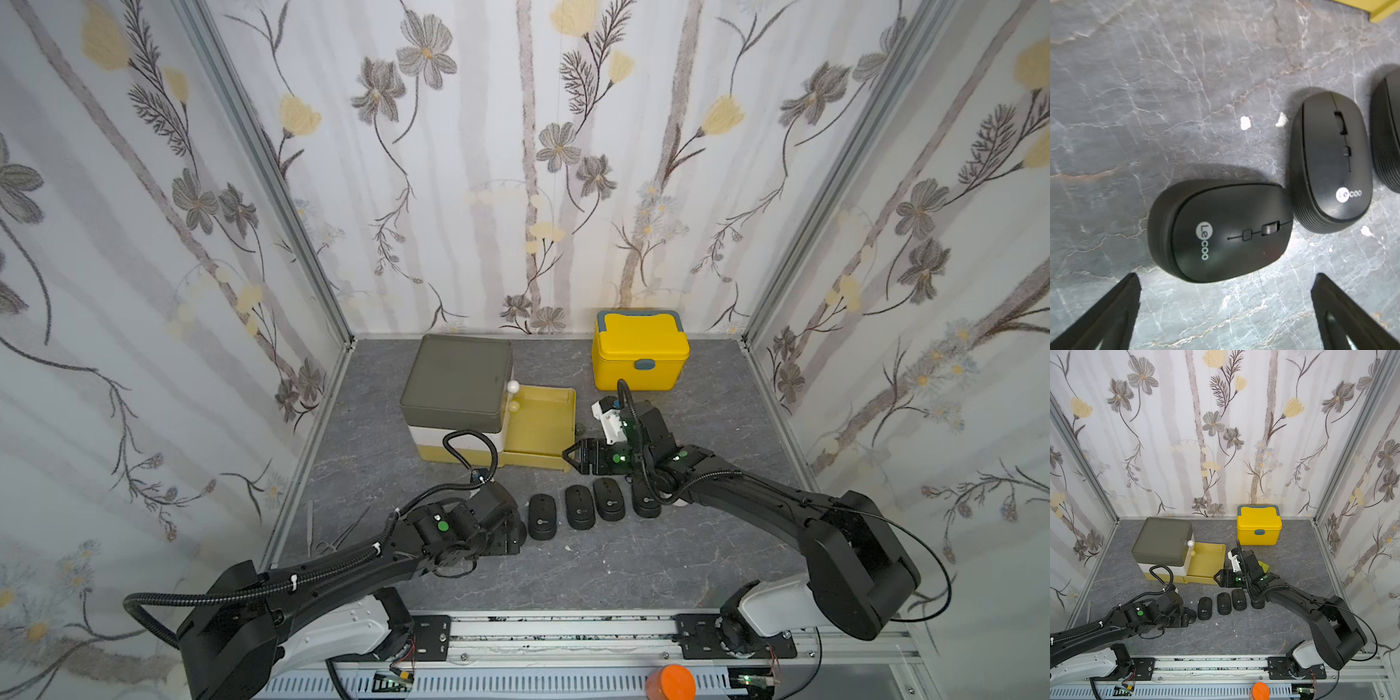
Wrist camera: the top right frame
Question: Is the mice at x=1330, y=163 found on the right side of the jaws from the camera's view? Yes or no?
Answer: yes

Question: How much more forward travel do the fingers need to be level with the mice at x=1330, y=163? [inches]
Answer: about 2.2 inches

